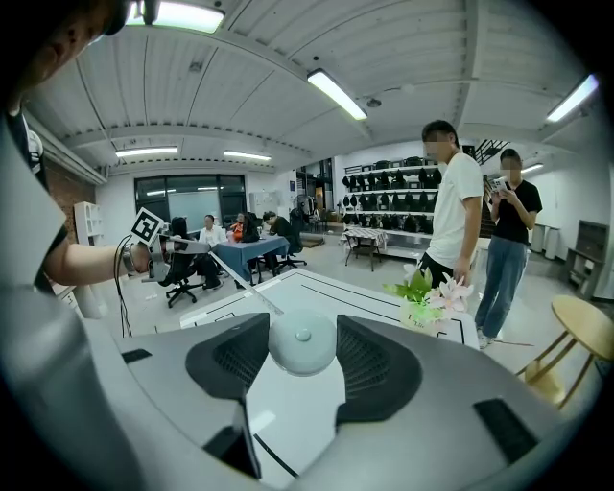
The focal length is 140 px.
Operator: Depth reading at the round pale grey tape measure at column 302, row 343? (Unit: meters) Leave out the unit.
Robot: 0.08
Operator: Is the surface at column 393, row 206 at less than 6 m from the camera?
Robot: yes
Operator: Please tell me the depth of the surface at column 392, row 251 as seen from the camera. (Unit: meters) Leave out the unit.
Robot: 2.82
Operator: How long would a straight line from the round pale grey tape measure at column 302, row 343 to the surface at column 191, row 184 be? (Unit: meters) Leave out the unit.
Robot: 5.39
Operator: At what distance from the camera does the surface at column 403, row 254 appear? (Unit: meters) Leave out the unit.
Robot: 2.72
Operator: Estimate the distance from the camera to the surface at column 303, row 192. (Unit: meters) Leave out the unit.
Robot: 5.55
